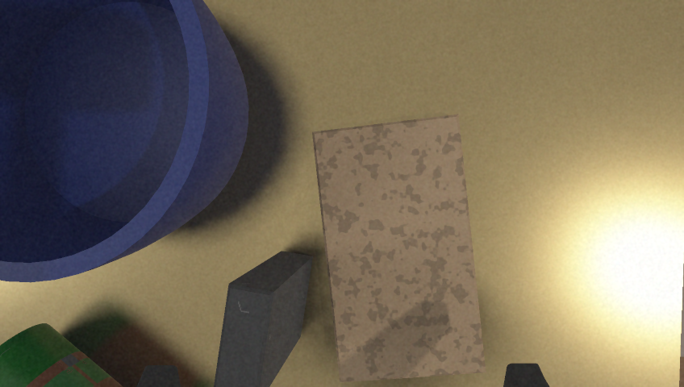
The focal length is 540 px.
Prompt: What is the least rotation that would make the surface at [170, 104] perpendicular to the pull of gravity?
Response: 0°

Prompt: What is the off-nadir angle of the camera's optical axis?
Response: 6°

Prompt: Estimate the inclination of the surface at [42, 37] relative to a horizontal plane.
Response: 79°

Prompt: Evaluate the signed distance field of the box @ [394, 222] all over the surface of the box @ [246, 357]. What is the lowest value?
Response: 0.6 cm

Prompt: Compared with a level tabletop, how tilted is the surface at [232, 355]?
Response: 0°

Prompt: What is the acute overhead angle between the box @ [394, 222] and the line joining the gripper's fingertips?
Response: 84°

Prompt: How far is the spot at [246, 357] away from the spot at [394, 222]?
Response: 6.6 cm

